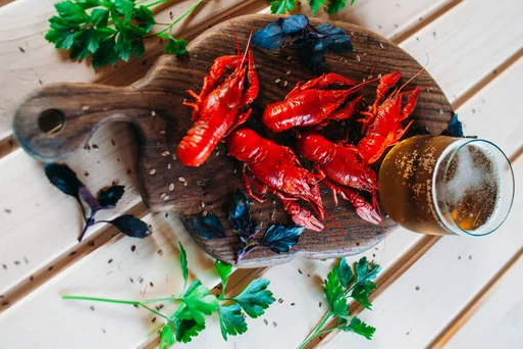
The glass of beer located at 447,185 and the red boiled crayfish located at 219,106 are 21 cm apart.
A string stretched from the cutting board handle located at 72,116 to the wooden cutting board located at 221,170 would measure 14 cm.
From the viewpoint of this photo, the red boiled crayfish located at 219,106 is 63 cm away.
The glass of beer appears at a camera distance of 63 cm.
The distance between the lens and the wooden cutting board is 65 cm.
